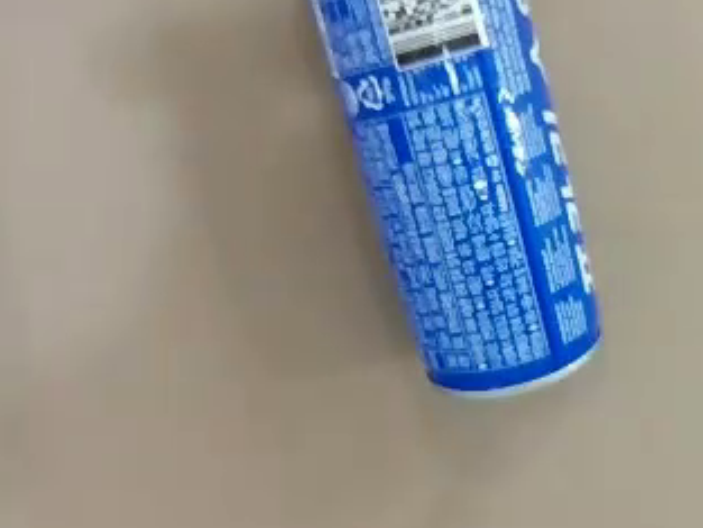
Is the surface at (x=108, y=412) in excess of 50 centimetres from the lens?
nope

Tell me the distance from the viewpoint to the surface at (x=603, y=295). [cm] Answer in a sentence.
The depth is 26.0 centimetres.

Could you figure out which of the surface at (x=385, y=144) and the surface at (x=609, y=230) is farther away? Answer in a sentence.
The surface at (x=609, y=230) is further away.

i need the depth for the surface at (x=147, y=117)
[cm] Tell me briefly.
Roughly 22.6 centimetres from the viewpoint.

What is the depth value of the surface at (x=699, y=261)? [cm] Tell me briefly.
About 26.5 centimetres from the camera.

Depth reading at the surface at (x=475, y=470)? [cm] Tell me briefly.
Roughly 26.3 centimetres.

